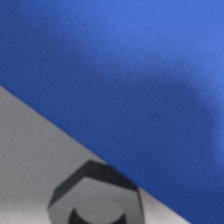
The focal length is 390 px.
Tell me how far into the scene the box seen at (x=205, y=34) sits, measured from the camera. Around 8.6 centimetres.
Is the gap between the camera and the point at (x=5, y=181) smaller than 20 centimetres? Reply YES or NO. YES.
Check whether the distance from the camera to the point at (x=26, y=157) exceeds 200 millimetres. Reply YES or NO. NO.
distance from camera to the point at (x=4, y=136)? 11.8 centimetres.
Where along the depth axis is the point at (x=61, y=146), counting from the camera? Estimated at 11.9 centimetres.
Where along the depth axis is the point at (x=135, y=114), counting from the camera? I'd say 9.1 centimetres.
